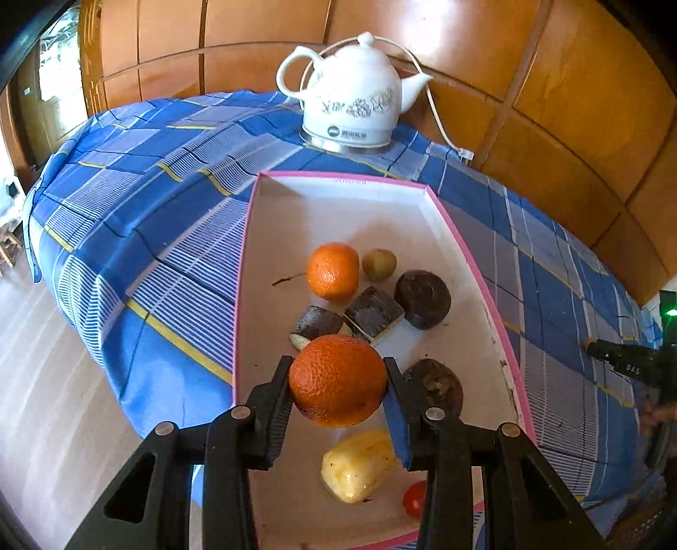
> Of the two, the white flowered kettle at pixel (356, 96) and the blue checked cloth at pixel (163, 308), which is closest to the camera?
blue checked cloth
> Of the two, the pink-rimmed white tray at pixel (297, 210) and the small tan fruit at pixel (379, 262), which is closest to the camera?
small tan fruit
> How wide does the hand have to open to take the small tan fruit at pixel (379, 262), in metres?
0.028
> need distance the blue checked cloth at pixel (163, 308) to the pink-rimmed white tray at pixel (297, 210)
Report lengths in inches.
6.0
